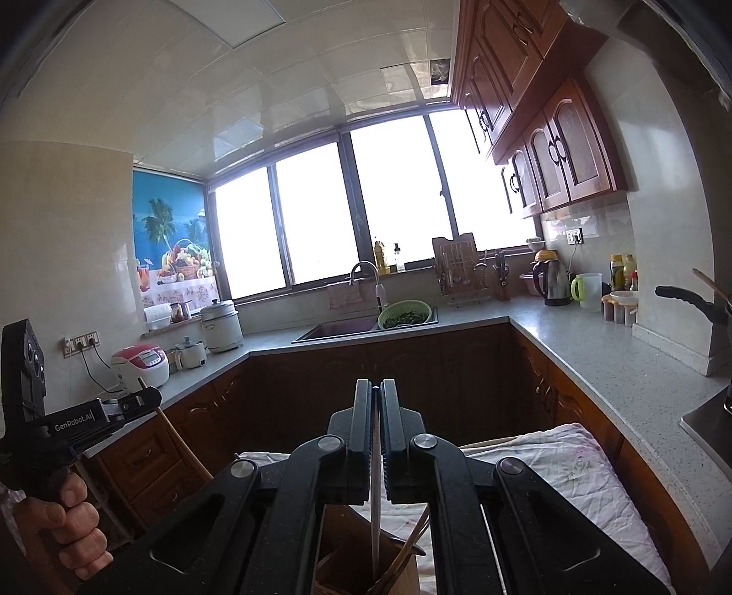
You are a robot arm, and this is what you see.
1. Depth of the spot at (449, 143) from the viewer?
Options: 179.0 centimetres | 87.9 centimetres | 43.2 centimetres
179.0 centimetres
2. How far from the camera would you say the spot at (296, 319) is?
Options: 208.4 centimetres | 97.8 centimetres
208.4 centimetres
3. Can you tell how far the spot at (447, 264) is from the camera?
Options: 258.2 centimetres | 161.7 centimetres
161.7 centimetres
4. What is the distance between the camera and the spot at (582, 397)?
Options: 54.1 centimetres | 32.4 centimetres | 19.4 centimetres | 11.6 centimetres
54.1 centimetres
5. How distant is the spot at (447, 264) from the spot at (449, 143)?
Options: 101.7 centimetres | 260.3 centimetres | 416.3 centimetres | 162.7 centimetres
101.7 centimetres
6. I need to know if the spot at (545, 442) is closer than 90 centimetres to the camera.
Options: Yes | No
Yes
